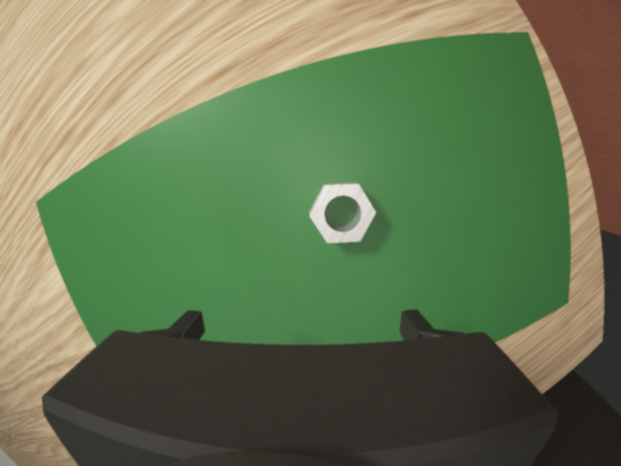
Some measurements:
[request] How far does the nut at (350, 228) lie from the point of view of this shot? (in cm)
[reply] 19.9 cm
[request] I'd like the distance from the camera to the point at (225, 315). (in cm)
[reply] 23.2 cm
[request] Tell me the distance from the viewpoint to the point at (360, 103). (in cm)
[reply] 19.4 cm
